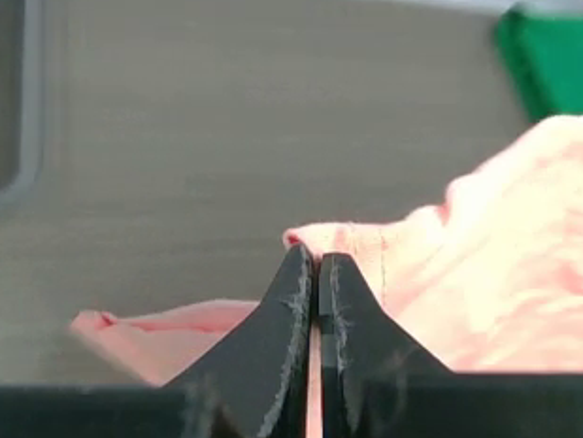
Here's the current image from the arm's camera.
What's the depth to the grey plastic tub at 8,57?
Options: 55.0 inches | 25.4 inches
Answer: 25.4 inches
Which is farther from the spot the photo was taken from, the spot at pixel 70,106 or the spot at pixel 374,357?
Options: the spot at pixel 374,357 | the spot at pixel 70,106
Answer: the spot at pixel 70,106
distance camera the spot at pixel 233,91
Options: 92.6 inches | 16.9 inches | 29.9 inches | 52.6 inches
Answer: 29.9 inches
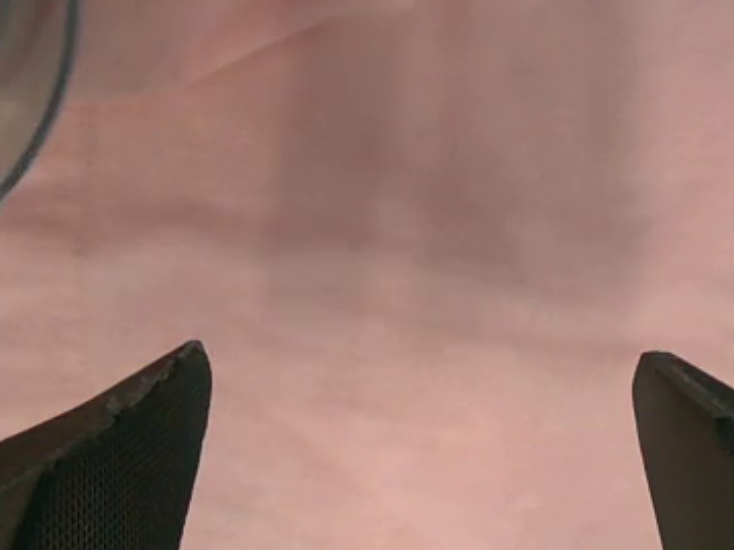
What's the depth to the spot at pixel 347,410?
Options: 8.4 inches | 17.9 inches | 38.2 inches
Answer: 8.4 inches
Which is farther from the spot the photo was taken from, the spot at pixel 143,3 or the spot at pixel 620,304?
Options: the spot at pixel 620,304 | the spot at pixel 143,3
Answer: the spot at pixel 620,304
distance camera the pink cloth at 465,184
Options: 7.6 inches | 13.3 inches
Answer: 7.6 inches
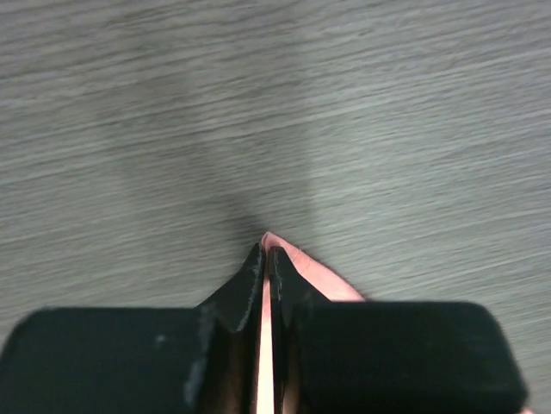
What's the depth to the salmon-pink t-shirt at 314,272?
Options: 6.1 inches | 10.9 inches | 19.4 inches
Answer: 6.1 inches
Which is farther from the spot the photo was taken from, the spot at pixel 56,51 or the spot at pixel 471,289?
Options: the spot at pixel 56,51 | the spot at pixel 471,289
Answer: the spot at pixel 471,289
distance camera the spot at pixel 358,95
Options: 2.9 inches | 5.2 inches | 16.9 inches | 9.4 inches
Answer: 5.2 inches
